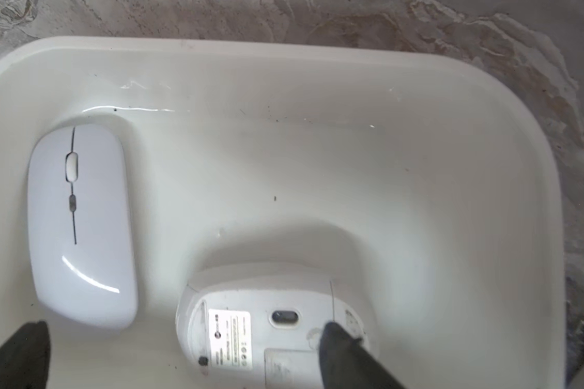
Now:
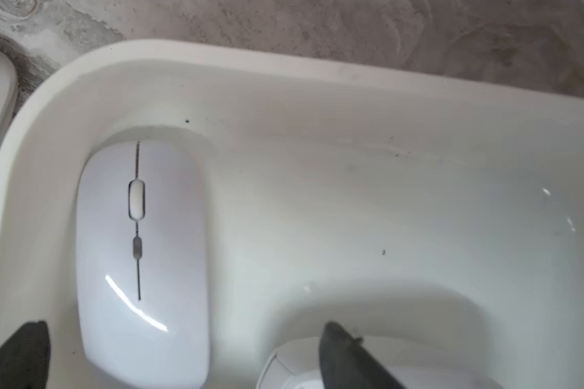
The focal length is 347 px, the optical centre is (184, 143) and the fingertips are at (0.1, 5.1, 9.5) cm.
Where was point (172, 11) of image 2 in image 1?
[100, 29]
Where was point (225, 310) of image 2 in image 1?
[151, 258]
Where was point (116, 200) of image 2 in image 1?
[56, 170]
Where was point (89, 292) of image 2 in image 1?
[38, 250]
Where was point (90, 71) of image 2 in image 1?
[16, 62]
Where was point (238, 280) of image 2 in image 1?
[161, 232]
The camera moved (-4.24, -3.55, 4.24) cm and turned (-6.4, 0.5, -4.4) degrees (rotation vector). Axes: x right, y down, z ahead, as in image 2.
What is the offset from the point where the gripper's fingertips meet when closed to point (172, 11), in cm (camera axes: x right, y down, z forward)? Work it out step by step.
Same point in image 1: (100, 29)
Lens distortion: small
With the camera's turn undone = (100, 29) rotated by (6.4, -0.5, 4.4) degrees = (104, -23)
Disparity in x = 104 − 172 = -68 px
Pixels from centre = 104 − 184 = -80 px
Depth = (focal length × move right − pixels from centre × move ahead) ÷ disparity = (347 × (-4.24) − (-80) × 4.24) ÷ (-68) = (-1471.28 − (-339.2)) ÷ (-68) = -1132.08 ÷ (-68) = 16.6 cm
Right of the camera ≈ -0.5 cm
Down from the camera ≈ -5.9 cm
Offset = (right, down, depth) − fingertips = (-0.5, -5.9, 16.6) − (0.1, 5.1, 9.5) = (-0.6, -11.0, 7.1) cm
Would closing now pinch that exact spot? no
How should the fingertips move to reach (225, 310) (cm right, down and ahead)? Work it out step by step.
Same point in image 1: (151, 258)
Lens distortion: small
With the camera's turn undone = (151, 258) rotated by (6.4, -0.5, 4.4) degrees = (142, 214)
Disparity in y = 214 − 310 = -96 px
Pixels from centre = 214 − 143 = 71 px
Depth = (focal length × move down − pixels from centre × move ahead) ÷ disparity = (347 × (-3.55) − 71 × 4.24) ÷ (-96) = (-1231.85 − 301.04) ÷ (-96) = -1532.89 ÷ (-96) = 16.0 cm
Right of the camera ≈ 1.9 cm
Down from the camera ≈ 7.2 cm
Offset = (right, down, depth) − fingertips = (1.9, 7.2, 16.0) − (0.1, 5.1, 9.5) = (1.8, 2.1, 6.5) cm
Would closing now pinch that exact spot? no
